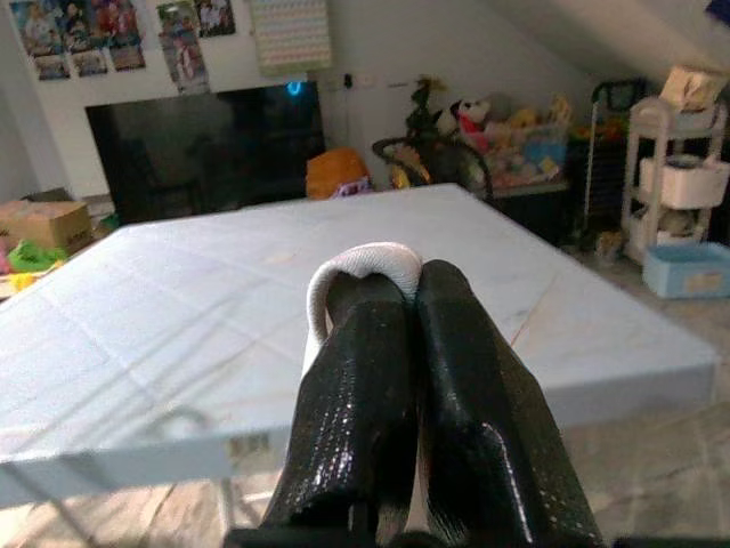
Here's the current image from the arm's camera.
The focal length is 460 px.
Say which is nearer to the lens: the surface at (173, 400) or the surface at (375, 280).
surface at (375, 280)

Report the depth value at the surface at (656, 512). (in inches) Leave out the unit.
39.6

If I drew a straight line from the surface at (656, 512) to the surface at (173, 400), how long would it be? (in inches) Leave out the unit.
43.2

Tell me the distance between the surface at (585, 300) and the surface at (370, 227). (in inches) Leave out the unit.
16.3

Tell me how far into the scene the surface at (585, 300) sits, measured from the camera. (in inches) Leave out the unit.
18.3

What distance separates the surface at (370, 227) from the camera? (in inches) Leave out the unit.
31.7

